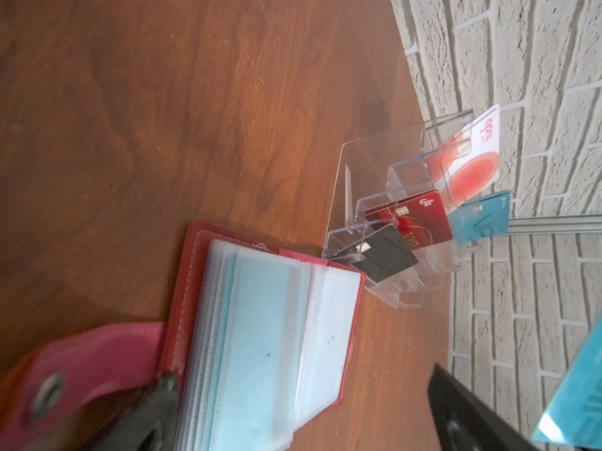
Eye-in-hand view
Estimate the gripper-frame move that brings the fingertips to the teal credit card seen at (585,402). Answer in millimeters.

It's 148 millimeters to the right, 44 millimeters down and 19 millimeters forward.

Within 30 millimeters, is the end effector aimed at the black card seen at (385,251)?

nope

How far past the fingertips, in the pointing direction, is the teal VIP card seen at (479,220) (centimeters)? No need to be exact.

Around 19 centimeters to go.

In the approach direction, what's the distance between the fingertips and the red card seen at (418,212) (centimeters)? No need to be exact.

Still 12 centimeters.

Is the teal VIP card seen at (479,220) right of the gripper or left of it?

Pretty sure it's right.

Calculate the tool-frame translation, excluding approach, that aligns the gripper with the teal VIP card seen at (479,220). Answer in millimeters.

Aligning the claw with the teal VIP card seen at (479,220) in the gripper's own frame takes 194 millimeters to the right and 21 millimeters down.

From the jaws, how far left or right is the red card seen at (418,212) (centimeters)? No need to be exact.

Close to 9 centimeters to the right.

